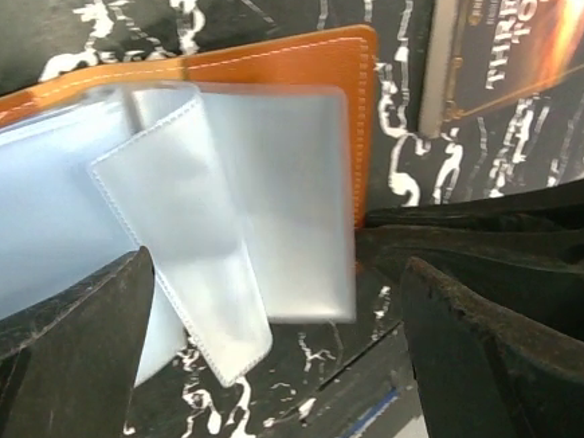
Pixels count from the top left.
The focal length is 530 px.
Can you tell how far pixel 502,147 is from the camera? 13.4 inches
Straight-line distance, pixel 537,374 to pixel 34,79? 5.1 inches
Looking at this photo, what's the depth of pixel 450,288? 4.6 inches
